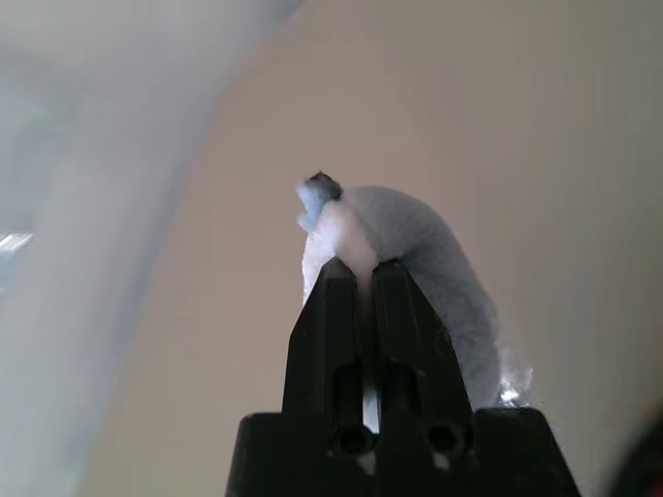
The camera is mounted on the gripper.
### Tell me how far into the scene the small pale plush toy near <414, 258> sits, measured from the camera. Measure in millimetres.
124mm

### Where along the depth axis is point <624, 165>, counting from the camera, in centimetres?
20.0cm

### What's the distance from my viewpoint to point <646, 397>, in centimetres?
15.5cm

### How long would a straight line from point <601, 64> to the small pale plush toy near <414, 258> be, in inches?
7.9in

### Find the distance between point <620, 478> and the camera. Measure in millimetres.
152mm

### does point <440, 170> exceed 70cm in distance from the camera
no

